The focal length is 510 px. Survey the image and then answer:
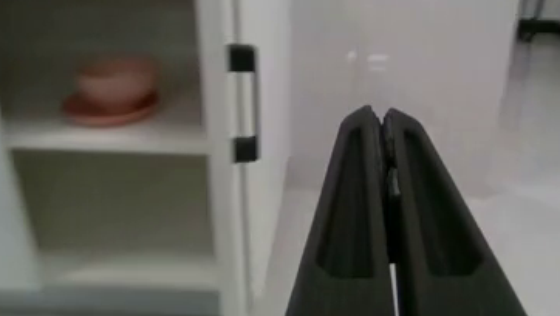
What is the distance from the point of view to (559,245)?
4.010 feet

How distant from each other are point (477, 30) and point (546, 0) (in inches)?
81.90

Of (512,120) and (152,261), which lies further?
(512,120)

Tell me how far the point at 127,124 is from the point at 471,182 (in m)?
1.025

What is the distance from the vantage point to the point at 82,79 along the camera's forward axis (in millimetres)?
926

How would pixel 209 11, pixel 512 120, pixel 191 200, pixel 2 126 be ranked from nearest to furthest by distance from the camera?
1. pixel 209 11
2. pixel 2 126
3. pixel 191 200
4. pixel 512 120

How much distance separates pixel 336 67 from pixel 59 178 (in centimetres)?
74.7

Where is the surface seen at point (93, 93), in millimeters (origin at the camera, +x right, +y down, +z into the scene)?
(-324, -114, 934)

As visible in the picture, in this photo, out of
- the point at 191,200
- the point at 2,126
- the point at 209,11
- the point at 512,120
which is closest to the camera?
the point at 209,11

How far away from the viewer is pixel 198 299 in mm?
1041

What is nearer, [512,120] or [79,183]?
[79,183]

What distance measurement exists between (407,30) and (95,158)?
87.3 cm

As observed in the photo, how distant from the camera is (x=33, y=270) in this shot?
990 mm

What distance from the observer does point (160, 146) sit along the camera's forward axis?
86.2 centimetres

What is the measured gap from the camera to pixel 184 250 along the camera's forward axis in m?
1.057

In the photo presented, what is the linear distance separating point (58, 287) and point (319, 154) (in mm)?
764

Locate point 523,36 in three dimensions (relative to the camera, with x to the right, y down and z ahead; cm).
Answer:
(145.1, -72.2, 282.2)

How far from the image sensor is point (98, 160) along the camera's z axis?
133.5 centimetres

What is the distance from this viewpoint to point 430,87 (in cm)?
138.1

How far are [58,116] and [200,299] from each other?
43.6 centimetres

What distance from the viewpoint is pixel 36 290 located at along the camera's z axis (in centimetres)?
101.2

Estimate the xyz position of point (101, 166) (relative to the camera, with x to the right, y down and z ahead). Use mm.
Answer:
(-433, 21, 1310)

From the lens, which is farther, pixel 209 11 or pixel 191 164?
pixel 191 164
